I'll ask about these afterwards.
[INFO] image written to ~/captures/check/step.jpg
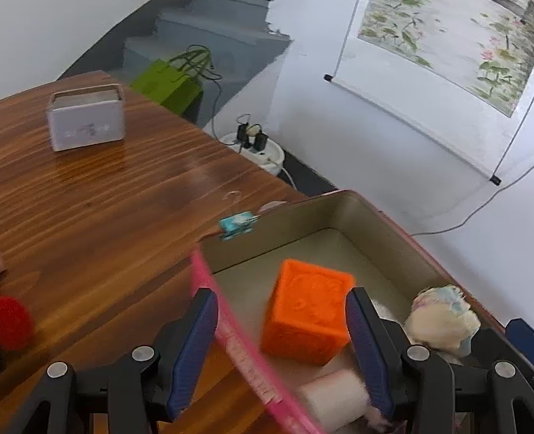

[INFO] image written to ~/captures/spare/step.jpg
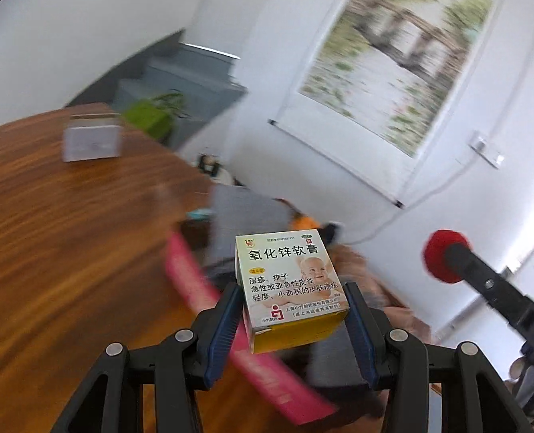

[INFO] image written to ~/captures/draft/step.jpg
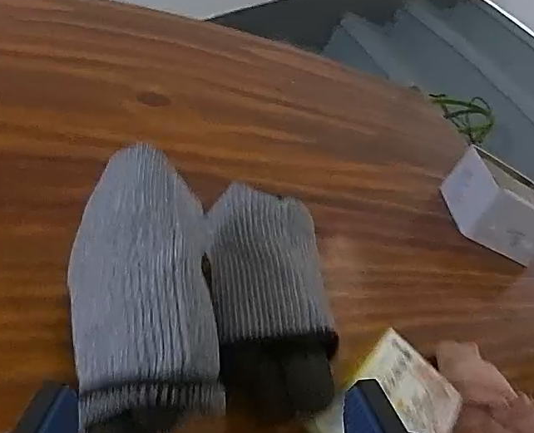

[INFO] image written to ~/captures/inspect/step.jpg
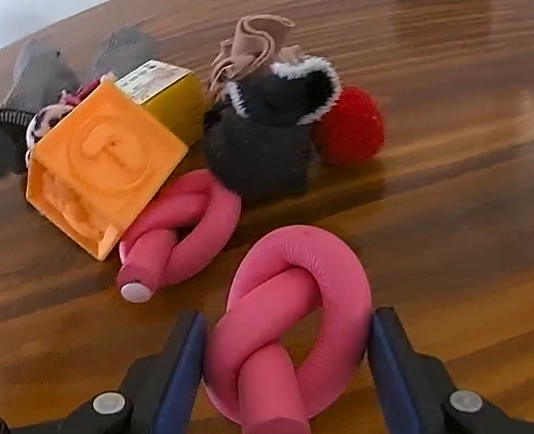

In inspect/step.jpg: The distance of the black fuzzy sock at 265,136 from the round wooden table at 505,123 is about 0.14 m.
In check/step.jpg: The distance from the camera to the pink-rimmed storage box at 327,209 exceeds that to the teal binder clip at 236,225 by 0.08 m.
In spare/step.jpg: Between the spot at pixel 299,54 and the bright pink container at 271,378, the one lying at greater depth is the spot at pixel 299,54.
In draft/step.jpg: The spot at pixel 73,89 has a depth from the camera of 0.34 m.
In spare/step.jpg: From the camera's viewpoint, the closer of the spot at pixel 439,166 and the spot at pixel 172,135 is the spot at pixel 439,166.
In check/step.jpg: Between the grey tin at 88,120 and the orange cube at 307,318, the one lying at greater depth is the grey tin.
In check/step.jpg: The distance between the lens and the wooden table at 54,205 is 0.27 m.
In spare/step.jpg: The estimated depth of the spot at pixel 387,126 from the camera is 0.94 m.
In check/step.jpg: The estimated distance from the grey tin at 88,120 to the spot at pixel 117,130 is 0.05 m.
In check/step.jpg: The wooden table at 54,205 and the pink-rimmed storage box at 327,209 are 0.29 m apart.
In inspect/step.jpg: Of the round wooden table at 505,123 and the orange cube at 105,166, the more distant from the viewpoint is the round wooden table.
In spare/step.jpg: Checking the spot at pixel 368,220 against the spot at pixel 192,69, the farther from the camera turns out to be the spot at pixel 192,69.
